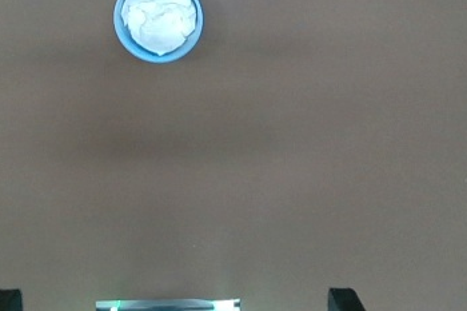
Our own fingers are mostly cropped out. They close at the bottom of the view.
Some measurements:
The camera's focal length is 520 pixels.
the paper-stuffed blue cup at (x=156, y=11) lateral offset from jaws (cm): 4.0 to the left
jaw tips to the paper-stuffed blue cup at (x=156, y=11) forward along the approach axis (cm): 33.8
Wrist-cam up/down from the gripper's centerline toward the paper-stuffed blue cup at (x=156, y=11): up
